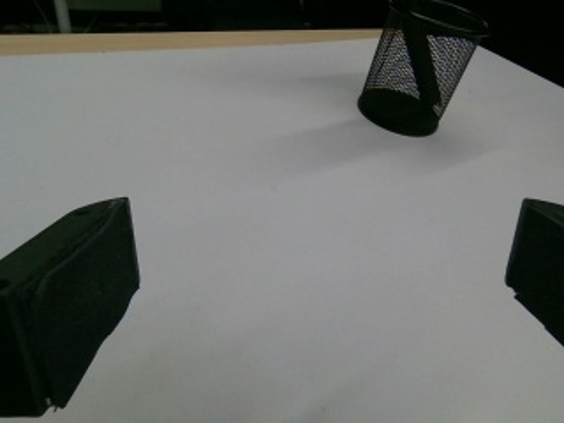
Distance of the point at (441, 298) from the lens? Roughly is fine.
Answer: I'd estimate 21 centimetres.
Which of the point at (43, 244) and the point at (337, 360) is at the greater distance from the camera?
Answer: The point at (337, 360), it's more distant.
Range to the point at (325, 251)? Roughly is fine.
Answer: Estimated at 23 centimetres.
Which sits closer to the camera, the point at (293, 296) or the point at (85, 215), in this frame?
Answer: The point at (85, 215) is in front.
